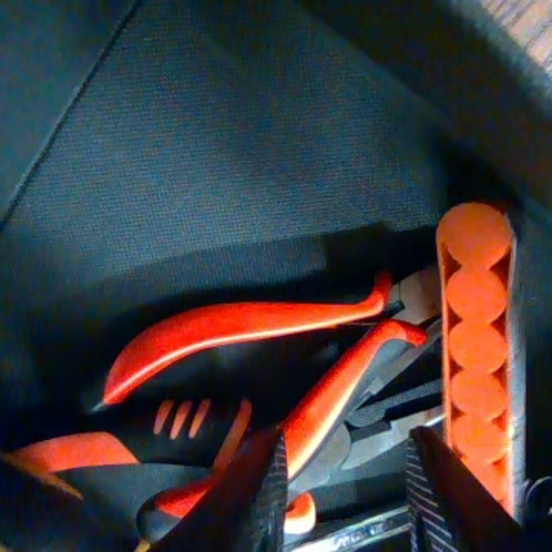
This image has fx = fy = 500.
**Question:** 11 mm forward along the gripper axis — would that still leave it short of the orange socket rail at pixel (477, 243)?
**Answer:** yes

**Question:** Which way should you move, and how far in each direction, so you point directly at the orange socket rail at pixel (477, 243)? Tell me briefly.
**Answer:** Roughly 27 mm right and 33 mm up.

